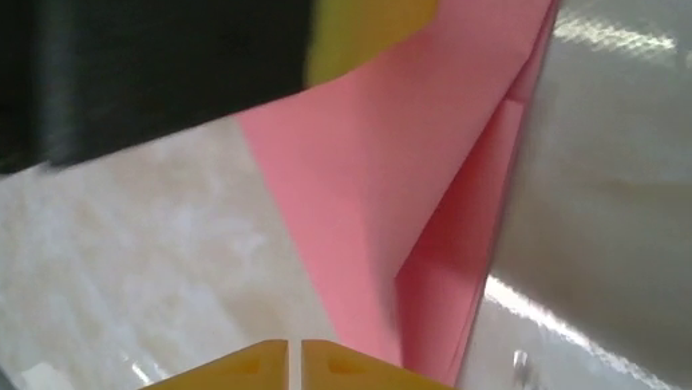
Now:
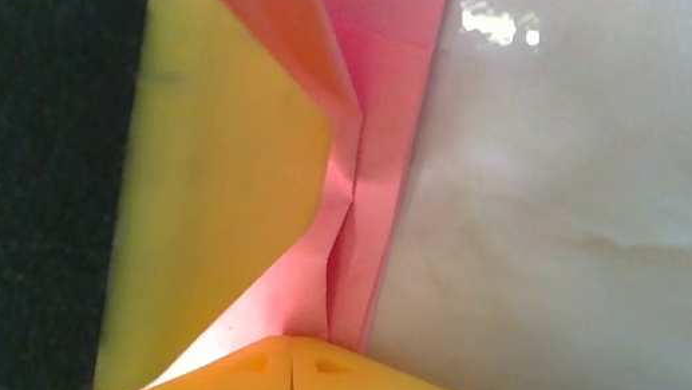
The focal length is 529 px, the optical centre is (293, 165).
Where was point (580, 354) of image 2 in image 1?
[606, 269]
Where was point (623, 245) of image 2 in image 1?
[631, 185]
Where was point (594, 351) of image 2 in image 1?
[617, 267]
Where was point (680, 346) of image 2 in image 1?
[678, 257]
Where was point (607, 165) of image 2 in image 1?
[615, 128]
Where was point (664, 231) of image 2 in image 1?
[659, 172]
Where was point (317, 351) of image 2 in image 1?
moved
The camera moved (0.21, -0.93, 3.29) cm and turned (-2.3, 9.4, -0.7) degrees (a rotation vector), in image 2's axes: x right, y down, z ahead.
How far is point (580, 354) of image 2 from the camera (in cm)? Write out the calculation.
Match in image 1: (606, 269)
Lens distortion: small
With the camera's turn undone = (606, 269) rotated by (2.3, -9.4, 0.7) degrees = (496, 243)
Parallax in y = 243 − 354 = -111 px
Pixels from centre = 243 − 165 = 78 px
Depth = (focal length × move down − pixels from centre × move ahead) / parallax = (529 × (-0.93) − 78 × 3.29) / (-111) = (-491.97 − 256.62) / (-111) = -748.59 / (-111) = 6.7 cm
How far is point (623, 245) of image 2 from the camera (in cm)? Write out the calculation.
Match in image 1: (631, 185)
Lens distortion: small
With the camera's turn undone = (631, 185) rotated by (2.3, -9.4, 0.7) degrees = (519, 166)
Parallax in x = 519 − 623 = -104 px
Pixels from centre = 519 − 293 = 226 px
Depth = (focal length × move right − pixels from centre × move ahead) / parallax = (529 × 0.21 − 226 × 3.29) / (-104) = (111.09 − 743.54) / (-104) = -632.45 / (-104) = 6.1 cm
